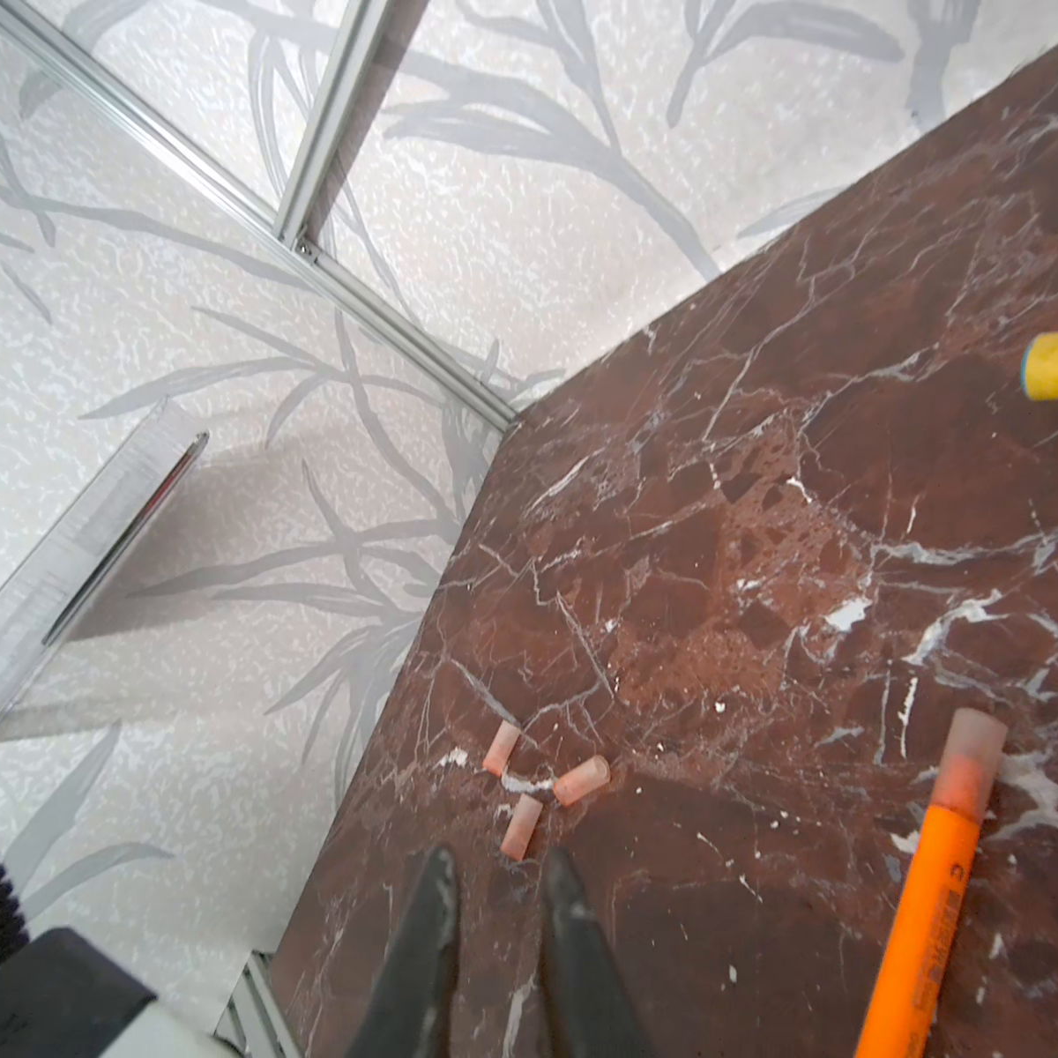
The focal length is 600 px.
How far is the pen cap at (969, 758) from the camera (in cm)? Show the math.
Actual size ≈ 3.4 cm
Endpoints: (955, 811), (983, 713)
Size in the image = √((983 − 955)² + (811 − 713)²) = 102 px
Depth = focal length × actual size / size in the image = 600 × 3.4 / 102 = 20.0 cm
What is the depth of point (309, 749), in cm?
73.3
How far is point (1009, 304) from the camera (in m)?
0.304
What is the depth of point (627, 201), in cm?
60.6
